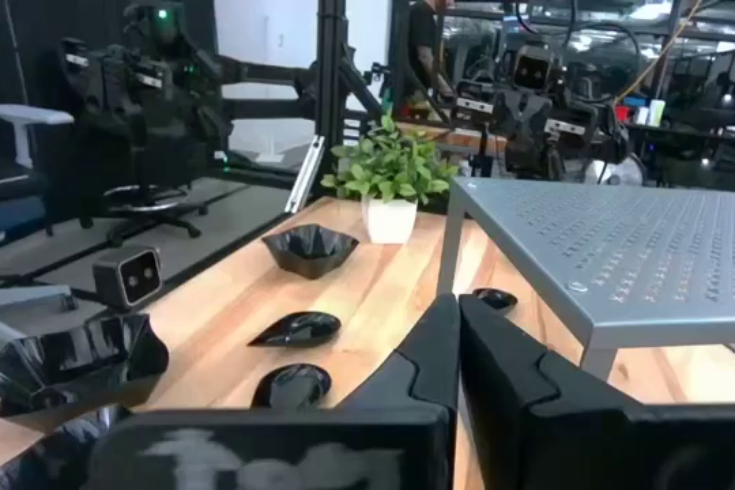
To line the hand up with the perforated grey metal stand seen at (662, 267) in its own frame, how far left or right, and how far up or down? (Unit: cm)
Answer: Right: 11.0 cm, then down: 3.4 cm
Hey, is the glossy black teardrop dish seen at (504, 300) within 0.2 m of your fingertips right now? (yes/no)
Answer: No
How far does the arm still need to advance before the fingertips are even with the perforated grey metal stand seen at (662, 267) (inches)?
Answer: 4.4 in
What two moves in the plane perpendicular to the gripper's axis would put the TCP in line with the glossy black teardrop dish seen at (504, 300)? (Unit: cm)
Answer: Right: 7.6 cm, then down: 17.2 cm
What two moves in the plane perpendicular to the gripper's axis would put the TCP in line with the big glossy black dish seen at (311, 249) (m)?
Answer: Left: 0.149 m, then down: 0.136 m
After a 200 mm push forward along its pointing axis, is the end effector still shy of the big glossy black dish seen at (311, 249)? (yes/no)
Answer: Yes
